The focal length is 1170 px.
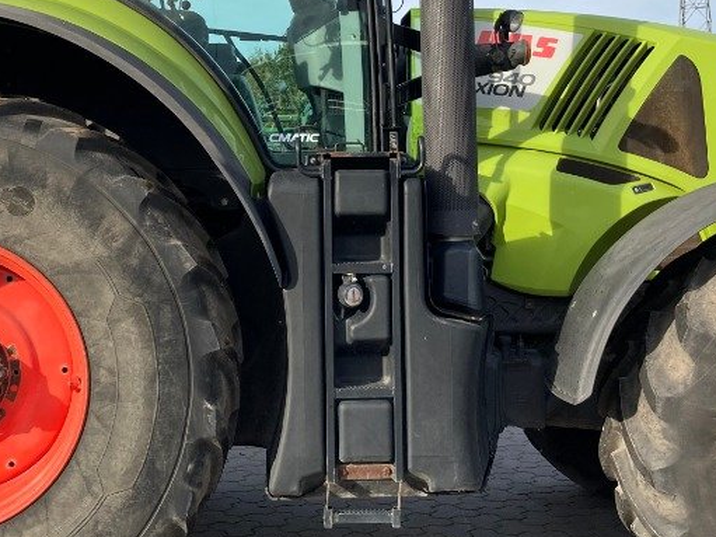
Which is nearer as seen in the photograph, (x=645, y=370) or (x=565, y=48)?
(x=645, y=370)

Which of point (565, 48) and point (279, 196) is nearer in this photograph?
point (279, 196)

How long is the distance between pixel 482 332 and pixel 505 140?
34.8 inches

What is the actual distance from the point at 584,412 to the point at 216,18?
5.40 ft

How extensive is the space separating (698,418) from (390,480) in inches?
32.5

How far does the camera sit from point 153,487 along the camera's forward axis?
3.00 metres

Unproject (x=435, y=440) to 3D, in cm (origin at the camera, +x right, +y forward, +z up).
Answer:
(20, 315, -45)

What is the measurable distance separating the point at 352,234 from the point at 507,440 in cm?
286

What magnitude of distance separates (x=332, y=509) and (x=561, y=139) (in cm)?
145

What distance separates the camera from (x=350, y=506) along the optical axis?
3319mm

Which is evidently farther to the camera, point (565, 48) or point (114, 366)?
point (565, 48)

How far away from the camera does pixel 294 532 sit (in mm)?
4210

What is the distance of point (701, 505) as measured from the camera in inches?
123

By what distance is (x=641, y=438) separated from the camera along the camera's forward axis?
323 cm

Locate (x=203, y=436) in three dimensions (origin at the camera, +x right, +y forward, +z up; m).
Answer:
(-0.39, 2.99, -0.42)

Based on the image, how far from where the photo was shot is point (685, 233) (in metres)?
3.13

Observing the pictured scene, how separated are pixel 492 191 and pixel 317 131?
2.03 feet

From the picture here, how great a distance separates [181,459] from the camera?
3.00 m

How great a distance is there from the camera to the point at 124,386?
9.81ft

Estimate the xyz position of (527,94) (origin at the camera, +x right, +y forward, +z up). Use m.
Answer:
(0.57, 3.94, 0.58)

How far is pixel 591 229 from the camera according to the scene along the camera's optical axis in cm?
368
